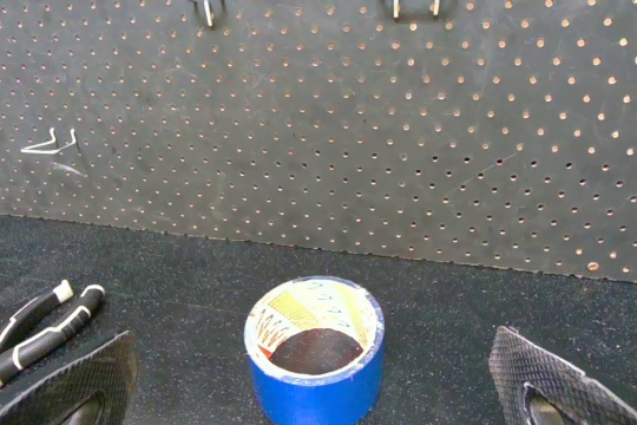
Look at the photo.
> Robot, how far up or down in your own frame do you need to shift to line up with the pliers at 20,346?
Roughly 14.8cm down.
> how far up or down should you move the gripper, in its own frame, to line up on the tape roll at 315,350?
Just 15.1cm down.
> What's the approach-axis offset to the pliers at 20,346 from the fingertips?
12.9cm.
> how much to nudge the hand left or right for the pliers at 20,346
Roughly 22.3cm to the left.
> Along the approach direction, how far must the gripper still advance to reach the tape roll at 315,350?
Roughly 13.4cm ahead of the tips.
